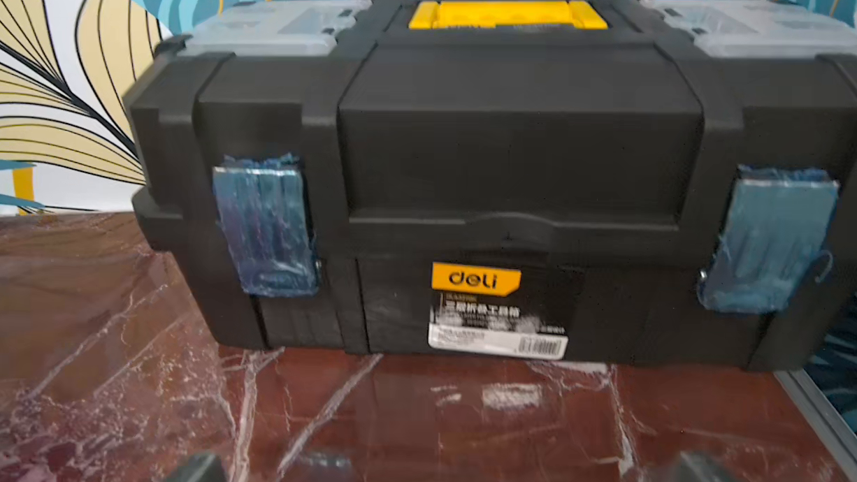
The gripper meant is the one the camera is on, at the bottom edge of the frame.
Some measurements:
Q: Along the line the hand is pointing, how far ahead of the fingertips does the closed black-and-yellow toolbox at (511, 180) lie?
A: 154 millimeters forward.
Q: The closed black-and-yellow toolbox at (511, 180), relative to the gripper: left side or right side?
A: Right!
